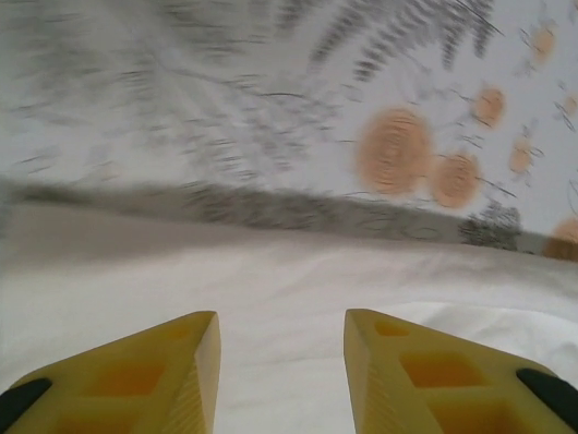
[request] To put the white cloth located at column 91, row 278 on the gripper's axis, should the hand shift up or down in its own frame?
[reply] Down.
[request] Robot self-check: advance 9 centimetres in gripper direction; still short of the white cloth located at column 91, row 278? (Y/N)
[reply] N.
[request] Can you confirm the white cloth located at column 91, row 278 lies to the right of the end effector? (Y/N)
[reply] N.
